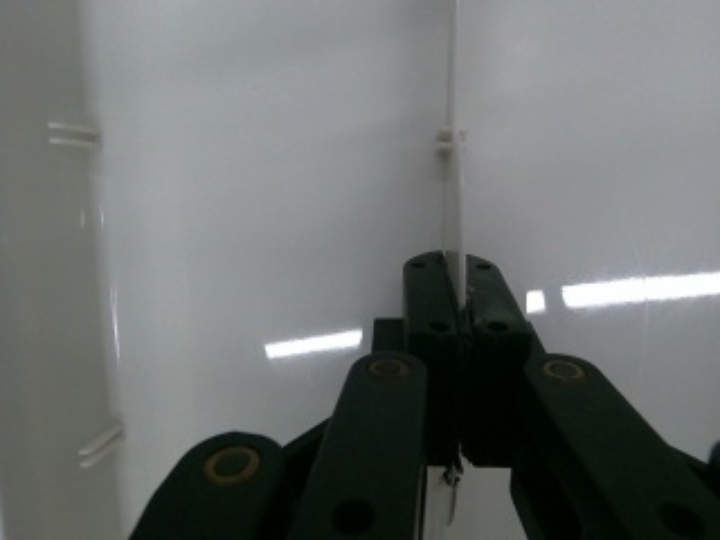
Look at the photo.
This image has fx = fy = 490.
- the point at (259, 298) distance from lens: 17 centimetres
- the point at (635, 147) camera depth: 14 centimetres
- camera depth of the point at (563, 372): 8 centimetres
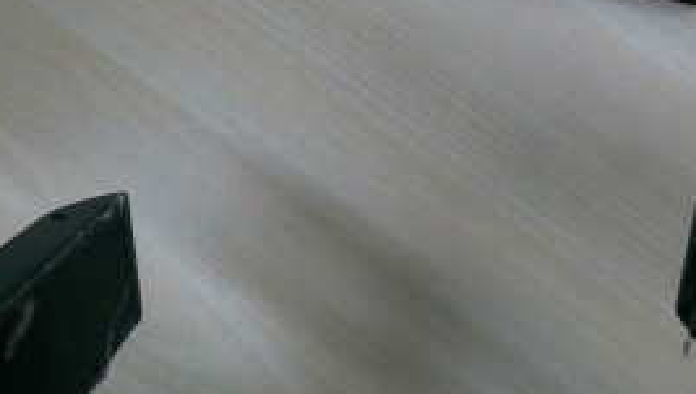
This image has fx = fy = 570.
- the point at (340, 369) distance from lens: 15 centimetres
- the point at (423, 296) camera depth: 15 centimetres
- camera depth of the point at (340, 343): 15 centimetres
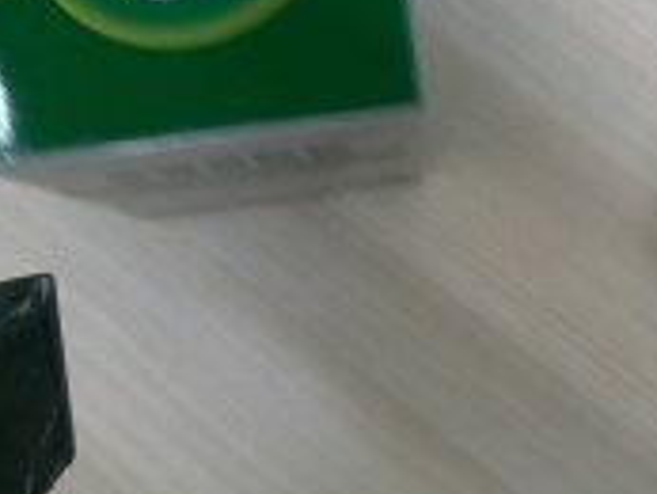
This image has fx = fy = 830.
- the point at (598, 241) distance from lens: 20 centimetres
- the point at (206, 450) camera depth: 21 centimetres
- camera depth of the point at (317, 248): 21 centimetres
